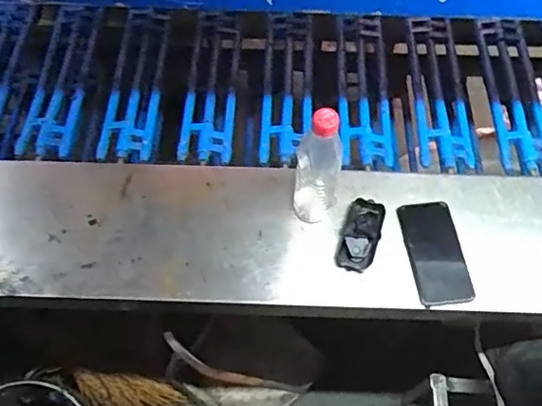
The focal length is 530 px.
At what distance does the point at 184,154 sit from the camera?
36.91 inches

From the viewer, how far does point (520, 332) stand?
0.900 m

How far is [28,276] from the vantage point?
2.513 feet

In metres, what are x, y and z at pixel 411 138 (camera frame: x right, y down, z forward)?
(0.322, -0.147, 1.219)

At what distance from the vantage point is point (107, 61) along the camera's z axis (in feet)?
3.977

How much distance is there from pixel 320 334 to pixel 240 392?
25.1 centimetres

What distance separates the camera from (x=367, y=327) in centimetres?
132.3

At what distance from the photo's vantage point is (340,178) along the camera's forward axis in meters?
0.848

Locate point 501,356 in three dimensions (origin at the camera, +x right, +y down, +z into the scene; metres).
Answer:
(0.374, 0.249, 0.863)

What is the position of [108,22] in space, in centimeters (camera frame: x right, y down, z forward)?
(-34.7, -38.7, 113.7)

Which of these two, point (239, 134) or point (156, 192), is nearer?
point (156, 192)

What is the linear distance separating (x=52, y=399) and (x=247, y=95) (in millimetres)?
740

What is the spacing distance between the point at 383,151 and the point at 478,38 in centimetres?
36.2

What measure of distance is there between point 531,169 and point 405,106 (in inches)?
14.00

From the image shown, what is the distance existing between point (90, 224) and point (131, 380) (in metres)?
0.605

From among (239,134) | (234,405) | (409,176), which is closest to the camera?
(409,176)

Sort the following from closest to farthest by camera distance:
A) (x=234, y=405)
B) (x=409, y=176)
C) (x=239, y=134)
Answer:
(x=409, y=176) → (x=239, y=134) → (x=234, y=405)

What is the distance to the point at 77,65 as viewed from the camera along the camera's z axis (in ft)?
3.956

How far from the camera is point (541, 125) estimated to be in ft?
3.281

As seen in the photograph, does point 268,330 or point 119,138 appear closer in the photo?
point 119,138

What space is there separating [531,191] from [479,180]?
0.261 ft

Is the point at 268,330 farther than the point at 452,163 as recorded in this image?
Yes

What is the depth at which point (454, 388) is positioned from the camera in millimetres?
1111
